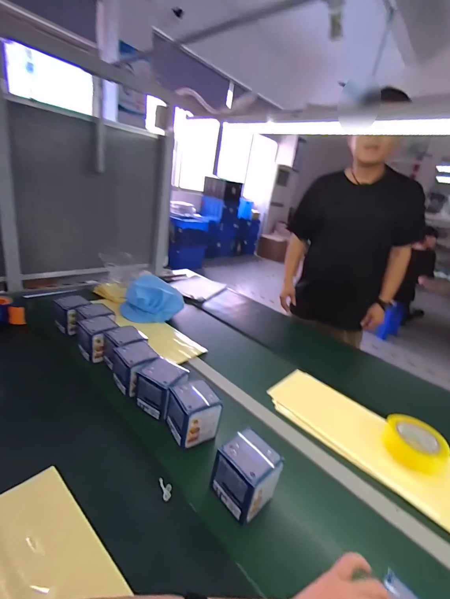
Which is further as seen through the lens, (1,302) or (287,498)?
(1,302)

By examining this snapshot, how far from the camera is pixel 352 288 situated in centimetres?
136.2

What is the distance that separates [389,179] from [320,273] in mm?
491

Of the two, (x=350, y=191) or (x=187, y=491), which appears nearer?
(x=187, y=491)

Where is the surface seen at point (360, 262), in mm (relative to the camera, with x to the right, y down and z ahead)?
(632, -172, 1314)

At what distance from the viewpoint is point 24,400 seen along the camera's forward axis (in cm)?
76.1

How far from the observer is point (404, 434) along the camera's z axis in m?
0.63

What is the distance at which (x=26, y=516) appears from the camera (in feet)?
1.34

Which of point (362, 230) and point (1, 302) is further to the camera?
point (362, 230)

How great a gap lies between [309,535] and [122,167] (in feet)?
4.24

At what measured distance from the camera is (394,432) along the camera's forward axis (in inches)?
25.00

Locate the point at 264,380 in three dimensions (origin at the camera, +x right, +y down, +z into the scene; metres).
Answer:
(0.131, 0.273, 0.943)

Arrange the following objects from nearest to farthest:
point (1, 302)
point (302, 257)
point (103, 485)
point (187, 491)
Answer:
point (187, 491)
point (103, 485)
point (1, 302)
point (302, 257)

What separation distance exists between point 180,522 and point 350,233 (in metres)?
1.25

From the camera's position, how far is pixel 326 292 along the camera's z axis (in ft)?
4.69

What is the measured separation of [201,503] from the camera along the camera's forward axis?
537 millimetres

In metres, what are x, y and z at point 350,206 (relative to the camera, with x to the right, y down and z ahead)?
(0.556, -0.411, 1.245)

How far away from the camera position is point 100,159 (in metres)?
1.06

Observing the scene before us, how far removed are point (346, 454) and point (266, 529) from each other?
219 mm

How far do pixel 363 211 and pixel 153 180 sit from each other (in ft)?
3.10

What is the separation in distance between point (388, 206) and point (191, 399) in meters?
1.13

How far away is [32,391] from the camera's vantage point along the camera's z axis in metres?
0.79

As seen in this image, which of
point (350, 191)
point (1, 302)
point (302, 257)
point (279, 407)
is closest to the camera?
point (279, 407)
